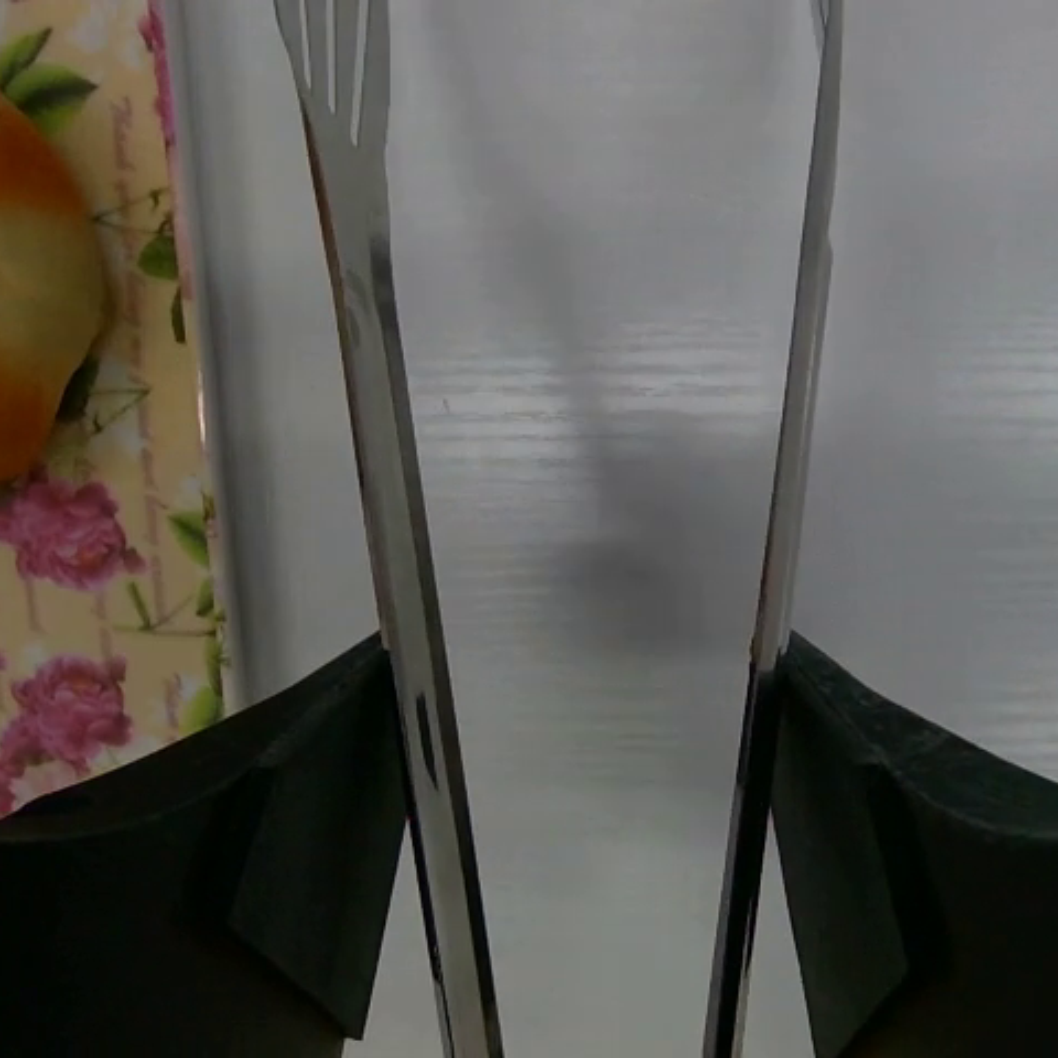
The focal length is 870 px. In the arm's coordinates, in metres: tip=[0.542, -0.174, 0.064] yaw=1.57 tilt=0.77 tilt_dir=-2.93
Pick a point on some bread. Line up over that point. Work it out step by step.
Bread: pixel (9, 274)
Going straight down, the gripper lands at: (636, 589)
Error right in the image ≈ -0.116 m
Error up in the image ≈ 0.066 m
Image right, in the arm's axes = (cos(yaw), sin(yaw)) = (cos(1.57), sin(1.57)) = (0.001, 1.000)
Image up, in the arm's axes = (-sin(yaw), cos(yaw)) = (-1.000, 0.001)
Move = error right × image right + error up × image up = -0.116 × (0.001, 1.000) + 0.066 × (-1.000, 0.001) = (-0.066, -0.116) m
New position = tip + move = (0.542, -0.174) + (-0.066, -0.116) = (0.476, -0.290) m
Distance to move = √((-0.066)² + (-0.116)²) = 0.133 m
Already lined up (within 0.02 m)? 0.133 ≥ 0.02, so no
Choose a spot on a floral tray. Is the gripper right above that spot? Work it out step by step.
Floral tray: pixel (69, 611)
Going straight down, the gripper lands at: (636, 589)
Error right in the image ≈ -0.147 m
Error up in the image ≈ -0.010 m
Image right, in the arm's axes = (cos(yaw), sin(yaw)) = (cos(1.57), sin(1.57)) = (0.001, 1.000)
Image up, in the arm's axes = (-sin(yaw), cos(yaw)) = (-1.000, 0.001)
Move = error right × image right + error up × image up = -0.147 × (0.001, 1.000) + (-0.010) × (-1.000, 0.001) = (0.010, -0.147) m
New position = tip + move = (0.542, -0.174) + (0.010, -0.147) = (0.552, -0.321) m
Distance to move = √(0.010² + (-0.147)²) = 0.147 m
Lined up (within 0.02 m)? 0.147 ≥ 0.02, so no
